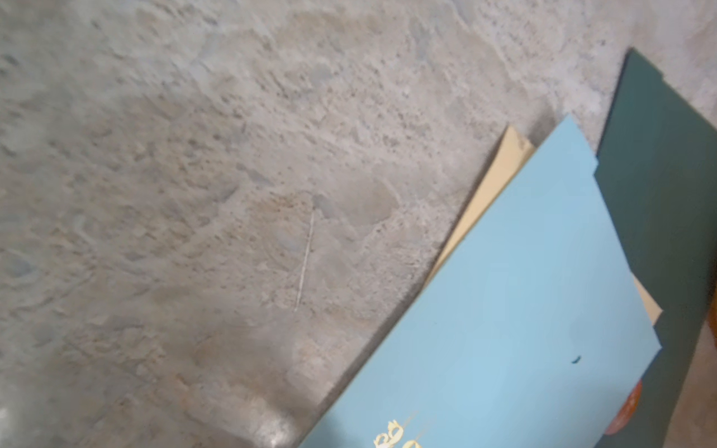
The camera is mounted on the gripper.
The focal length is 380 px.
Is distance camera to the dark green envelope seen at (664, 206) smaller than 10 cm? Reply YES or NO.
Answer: NO
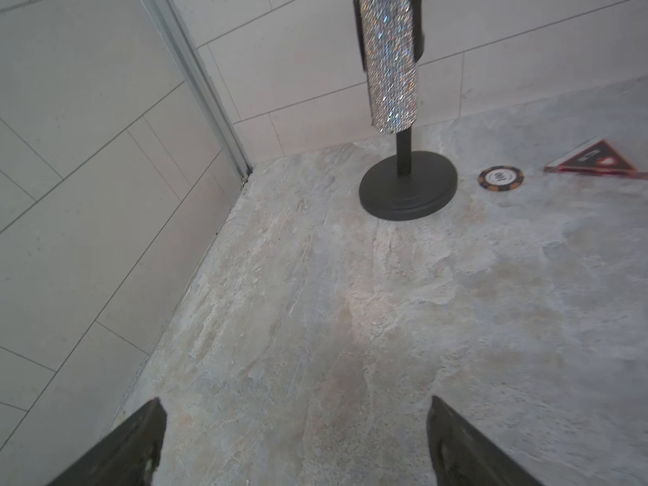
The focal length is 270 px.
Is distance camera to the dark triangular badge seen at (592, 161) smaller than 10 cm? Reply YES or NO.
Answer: NO
